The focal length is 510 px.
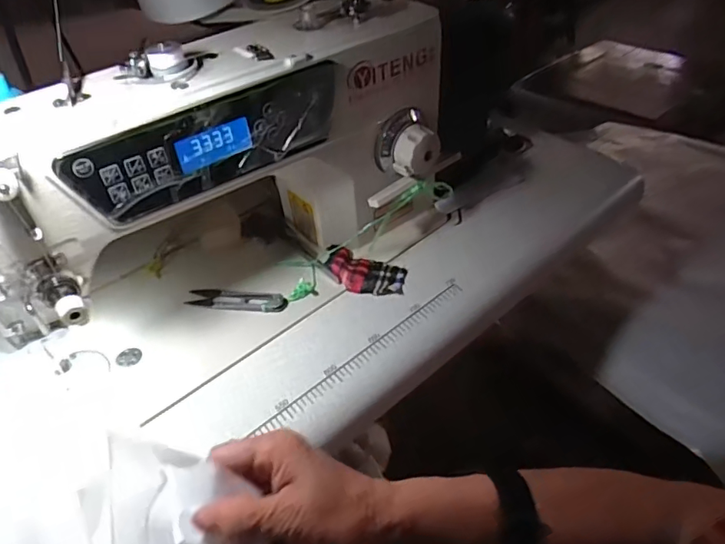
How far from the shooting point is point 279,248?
537 mm

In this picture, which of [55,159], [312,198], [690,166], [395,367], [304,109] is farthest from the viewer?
[690,166]

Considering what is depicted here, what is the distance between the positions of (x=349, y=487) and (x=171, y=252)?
32.9cm

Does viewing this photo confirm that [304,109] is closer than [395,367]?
Yes

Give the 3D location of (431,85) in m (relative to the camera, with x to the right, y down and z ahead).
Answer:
(0.063, -0.171, 0.474)

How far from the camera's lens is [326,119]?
41.5cm

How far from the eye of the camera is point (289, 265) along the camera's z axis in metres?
0.521

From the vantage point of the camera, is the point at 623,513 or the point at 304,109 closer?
the point at 623,513

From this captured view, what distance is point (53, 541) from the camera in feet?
1.015

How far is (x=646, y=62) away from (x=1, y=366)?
1.644 m

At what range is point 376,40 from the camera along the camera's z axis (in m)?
0.405

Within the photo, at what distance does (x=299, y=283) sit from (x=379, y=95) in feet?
0.607

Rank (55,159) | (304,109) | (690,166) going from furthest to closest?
(690,166), (304,109), (55,159)

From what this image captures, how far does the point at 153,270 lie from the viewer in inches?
20.51

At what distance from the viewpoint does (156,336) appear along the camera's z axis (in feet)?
1.566

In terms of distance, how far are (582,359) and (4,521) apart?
0.594 meters

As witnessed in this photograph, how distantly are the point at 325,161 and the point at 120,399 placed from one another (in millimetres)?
261

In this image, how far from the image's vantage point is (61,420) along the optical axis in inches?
15.22

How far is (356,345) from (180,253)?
22.0cm

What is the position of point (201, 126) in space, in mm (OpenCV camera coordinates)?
(-110, -99, 351)

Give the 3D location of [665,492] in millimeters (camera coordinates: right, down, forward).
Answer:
(187, 136, 318)

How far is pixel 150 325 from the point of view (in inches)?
19.15

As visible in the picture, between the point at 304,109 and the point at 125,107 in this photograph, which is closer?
the point at 125,107
